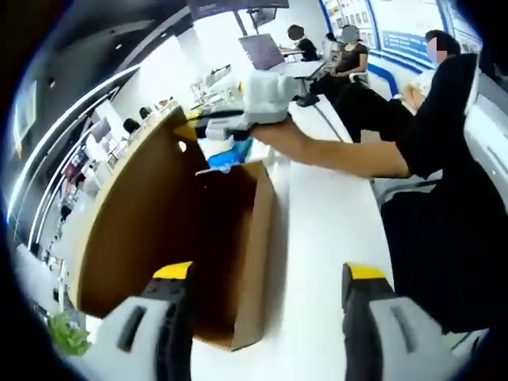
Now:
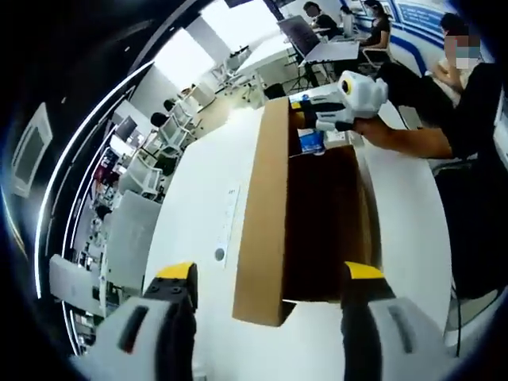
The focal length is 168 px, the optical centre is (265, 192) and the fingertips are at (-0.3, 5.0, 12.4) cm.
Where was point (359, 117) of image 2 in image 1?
[258, 122]
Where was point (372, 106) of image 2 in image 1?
[269, 105]
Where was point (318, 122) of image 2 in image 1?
[208, 130]
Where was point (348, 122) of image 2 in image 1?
[239, 128]
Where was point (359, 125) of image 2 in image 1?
[261, 132]
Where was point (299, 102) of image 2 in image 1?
[200, 112]
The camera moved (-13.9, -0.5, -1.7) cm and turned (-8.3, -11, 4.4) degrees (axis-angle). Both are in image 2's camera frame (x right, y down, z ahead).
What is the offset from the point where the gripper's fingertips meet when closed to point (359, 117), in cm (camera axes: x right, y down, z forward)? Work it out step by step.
Match in image 1: (258, 122)
Lens distortion: too large to triangulate
Depth by eye ≈ 23.5 cm
Right of the camera ≈ 16.3 cm
Down from the camera ≈ -13.1 cm
From the fingertips = (right, down, depth) - fingertips = (16.3, -13.1, 23.5) - (-0.3, 5.0, 12.4) = (16.6, -18.1, 11.1) cm
Would the fingertips close on that exact spot? no
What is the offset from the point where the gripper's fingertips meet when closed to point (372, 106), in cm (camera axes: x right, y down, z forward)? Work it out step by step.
Match in image 1: (269, 105)
Lens distortion: too large to triangulate
Depth by eye ≈ 20.1 cm
Right of the camera ≈ 17.1 cm
Down from the camera ≈ -13.8 cm
From the fingertips = (right, down, depth) - fingertips = (17.1, -13.8, 20.1) - (-0.3, 5.0, 12.4) = (17.4, -18.8, 7.7) cm
Would the fingertips close on that exact spot? no
